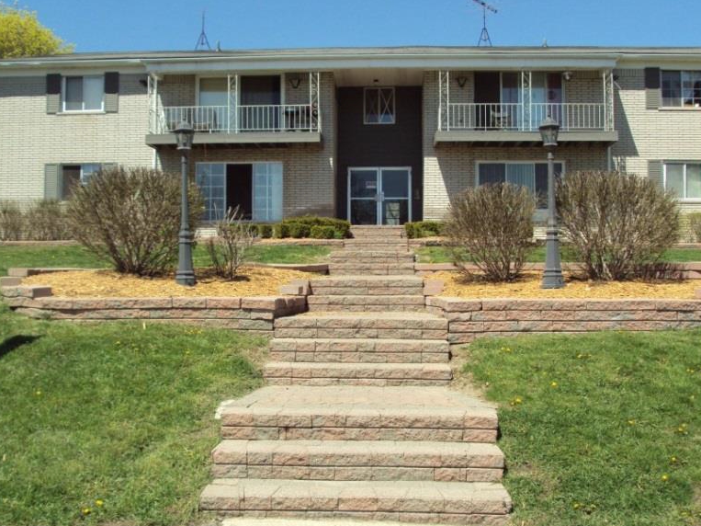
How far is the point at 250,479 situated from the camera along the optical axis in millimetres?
4875

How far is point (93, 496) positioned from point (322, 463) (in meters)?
1.60

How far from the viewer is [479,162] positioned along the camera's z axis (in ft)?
62.5

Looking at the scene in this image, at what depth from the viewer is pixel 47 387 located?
5.93m

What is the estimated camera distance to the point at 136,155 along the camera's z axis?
66.5ft

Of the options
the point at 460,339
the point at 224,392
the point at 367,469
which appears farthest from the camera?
the point at 460,339

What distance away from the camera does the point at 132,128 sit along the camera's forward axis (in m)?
20.3

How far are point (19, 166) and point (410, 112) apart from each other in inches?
484

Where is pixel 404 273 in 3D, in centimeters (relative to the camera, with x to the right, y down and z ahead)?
(89, 17, 1069)

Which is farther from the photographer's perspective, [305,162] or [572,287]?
[305,162]

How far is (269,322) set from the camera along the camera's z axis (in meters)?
7.46

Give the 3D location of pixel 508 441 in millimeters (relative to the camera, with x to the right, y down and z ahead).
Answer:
(1238, 1399, 5075)

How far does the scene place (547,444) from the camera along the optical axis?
4994 mm

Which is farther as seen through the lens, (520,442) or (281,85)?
(281,85)

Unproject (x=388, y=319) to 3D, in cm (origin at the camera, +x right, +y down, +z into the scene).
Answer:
(42, 62, 718)

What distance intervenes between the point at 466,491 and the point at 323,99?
16.2 m

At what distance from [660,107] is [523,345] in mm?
15489

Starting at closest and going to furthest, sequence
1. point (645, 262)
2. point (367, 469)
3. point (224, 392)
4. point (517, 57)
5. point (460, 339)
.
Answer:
point (367, 469) → point (224, 392) → point (460, 339) → point (645, 262) → point (517, 57)

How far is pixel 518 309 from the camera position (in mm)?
7220

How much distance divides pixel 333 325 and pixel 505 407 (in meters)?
2.29

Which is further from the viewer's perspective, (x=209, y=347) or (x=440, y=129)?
(x=440, y=129)

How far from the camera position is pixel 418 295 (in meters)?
8.67

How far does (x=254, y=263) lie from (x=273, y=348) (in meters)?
4.19
